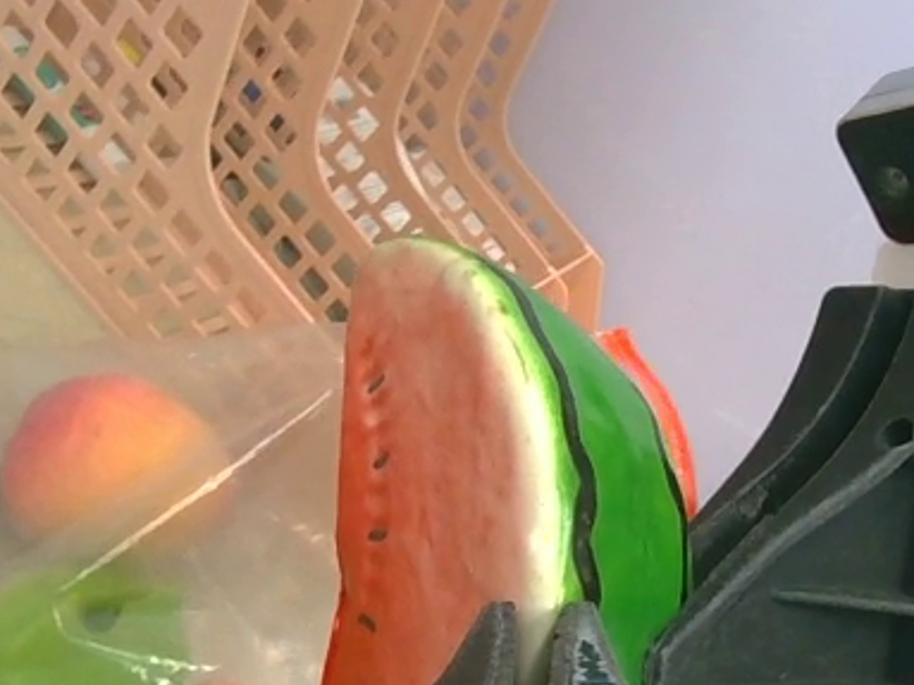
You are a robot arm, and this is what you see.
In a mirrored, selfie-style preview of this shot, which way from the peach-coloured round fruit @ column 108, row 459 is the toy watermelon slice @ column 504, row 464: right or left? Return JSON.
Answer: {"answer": "left"}
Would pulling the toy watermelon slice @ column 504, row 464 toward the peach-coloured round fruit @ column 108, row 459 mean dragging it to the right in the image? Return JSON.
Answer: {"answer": "no"}
